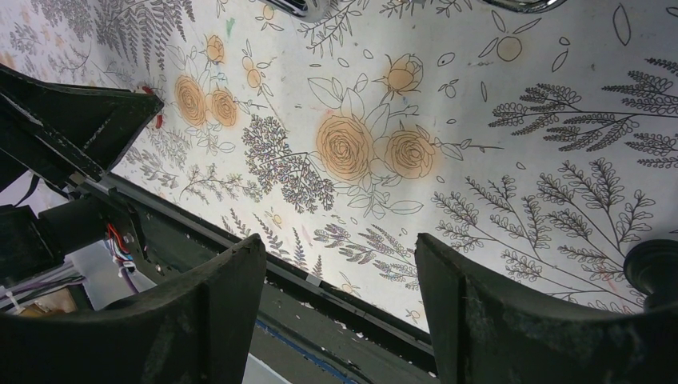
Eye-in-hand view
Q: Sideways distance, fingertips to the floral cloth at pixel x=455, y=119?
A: 5.3 cm right
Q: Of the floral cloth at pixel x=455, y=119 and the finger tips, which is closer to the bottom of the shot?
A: the finger tips
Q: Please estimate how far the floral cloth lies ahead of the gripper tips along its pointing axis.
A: 4.7 cm
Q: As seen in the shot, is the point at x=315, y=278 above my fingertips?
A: no
